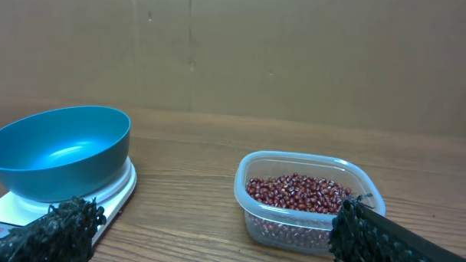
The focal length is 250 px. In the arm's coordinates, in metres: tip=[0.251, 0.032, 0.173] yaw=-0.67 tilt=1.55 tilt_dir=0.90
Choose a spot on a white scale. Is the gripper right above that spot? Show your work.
White scale: at (14, 211)
Going straight down, the gripper lands: below the picture
Gap right in the picture ≈ -0.244 m
Gap up in the picture ≈ 0.149 m
Picture right, in the arm's axes = (cos(yaw), sin(yaw)) = (cos(-0.67), sin(-0.67)) = (0.784, -0.621)
Picture up, in the arm's axes = (-sin(yaw), cos(yaw)) = (0.621, 0.784)
Move = gap right × picture right + gap up × picture up = -0.244 × (0.784, -0.621) + 0.149 × (0.621, 0.784) = (-0.099, 0.268) m
Target = tip + move = (0.251, 0.032) + (-0.099, 0.268) = (0.152, 0.300) m
Distance to move = √((-0.099)² + 0.268²) = 0.286 m
Lined up (within 0.02 m)? 0.286 ≥ 0.02, so no
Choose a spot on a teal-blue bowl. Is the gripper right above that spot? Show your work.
Teal-blue bowl: at (54, 155)
Going straight down, the gripper lands: below the picture
Gap right in the picture ≈ -0.242 m
Gap up in the picture ≈ 0.237 m
Picture right, in the arm's axes = (cos(yaw), sin(yaw)) = (cos(-0.67), sin(-0.67)) = (0.784, -0.621)
Picture up, in the arm's axes = (-sin(yaw), cos(yaw)) = (0.621, 0.784)
Move = gap right × picture right + gap up × picture up = -0.242 × (0.784, -0.621) + 0.237 × (0.621, 0.784) = (-0.043, 0.336) m
Target = tip + move = (0.251, 0.032) + (-0.043, 0.336) = (0.208, 0.368) m
Distance to move = √((-0.043)² + 0.336²) = 0.339 m
Lined up (within 0.02 m)? 0.339 ≥ 0.02, so no
